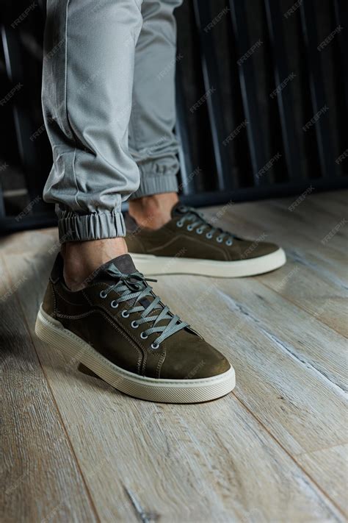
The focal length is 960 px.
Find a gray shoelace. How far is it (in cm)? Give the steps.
Location: (147, 312)
Endpoints: (107, 267), (172, 334)
Size in pixels = √((172 − 107)² + (334 − 267)²) = 93 px
Physical size ≈ 12.7 cm
Distance = focal length × physical size / size in pixels = 960 × 12.7 / 93 = 131.1 cm
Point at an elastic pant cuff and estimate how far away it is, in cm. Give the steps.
Location: (89, 226)
Endpoints: (58, 226), (124, 225)
Size in pixels = √((124 − 58)² + (226 − 225)²) = 66 px
Physical size ≈ 9.1 cm
Distance = focal length × physical size / size in pixels = 960 × 9.1 / 66 = 132.4 cm
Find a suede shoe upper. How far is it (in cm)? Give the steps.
Location: (131, 324)
Endpoints: (50, 278), (219, 374)
Size in pixels = √((219 − 50)² + (374 − 278)²) = 194 px
Physical size ≈ 26.3 cm
Distance = focal length × physical size / size in pixels = 960 × 26.3 / 194 = 130.1 cm
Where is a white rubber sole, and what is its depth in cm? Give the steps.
Location: (131, 378)
Endpoints: (37, 335), (219, 397)
Size in pixels = √((219 − 37)² + (397 − 335)²) = 192 px
Physical size ≈ 25.5 cm
Distance = focal length × physical size / size in pixels = 960 × 25.5 / 192 = 127.5 cm
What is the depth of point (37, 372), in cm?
135.8
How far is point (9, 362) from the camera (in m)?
1.393
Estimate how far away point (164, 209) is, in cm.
175.5
